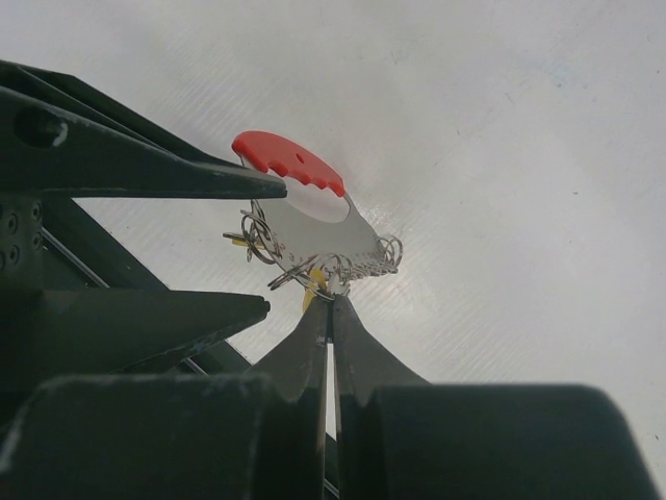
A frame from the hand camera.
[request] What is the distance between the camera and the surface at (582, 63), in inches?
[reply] 11.2 inches
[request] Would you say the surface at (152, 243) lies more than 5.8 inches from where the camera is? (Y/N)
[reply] Y
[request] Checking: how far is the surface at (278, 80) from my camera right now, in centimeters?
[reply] 27.7 centimeters
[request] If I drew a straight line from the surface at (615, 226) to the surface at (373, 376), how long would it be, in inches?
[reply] 12.1 inches
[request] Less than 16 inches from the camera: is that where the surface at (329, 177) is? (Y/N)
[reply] Y
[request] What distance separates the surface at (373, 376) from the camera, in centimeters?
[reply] 7.6 centimeters
